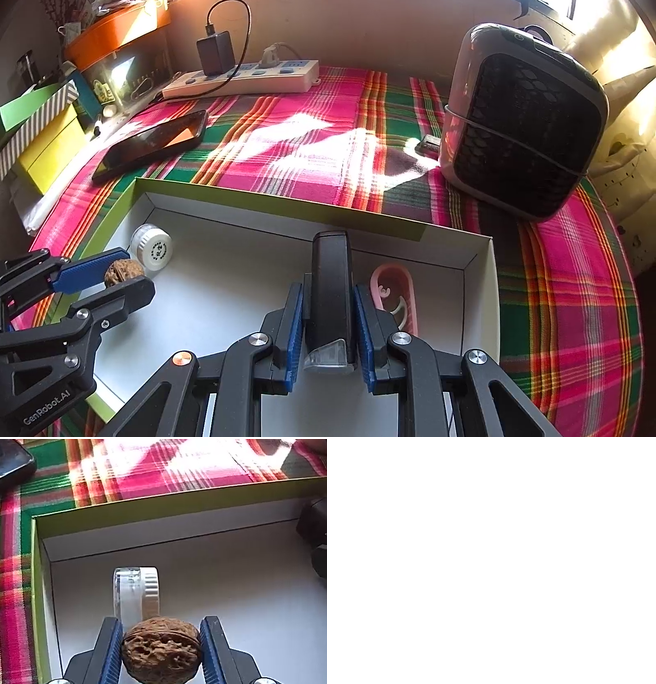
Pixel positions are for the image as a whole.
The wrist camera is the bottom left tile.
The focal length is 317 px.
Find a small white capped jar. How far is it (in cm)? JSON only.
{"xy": [135, 595], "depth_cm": 12.6}
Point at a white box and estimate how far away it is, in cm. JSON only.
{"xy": [289, 608], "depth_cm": 15.5}
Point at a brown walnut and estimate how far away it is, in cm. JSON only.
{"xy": [161, 652], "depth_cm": 10.3}
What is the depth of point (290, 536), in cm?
18.6
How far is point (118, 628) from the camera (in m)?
0.113
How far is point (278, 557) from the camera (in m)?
0.176
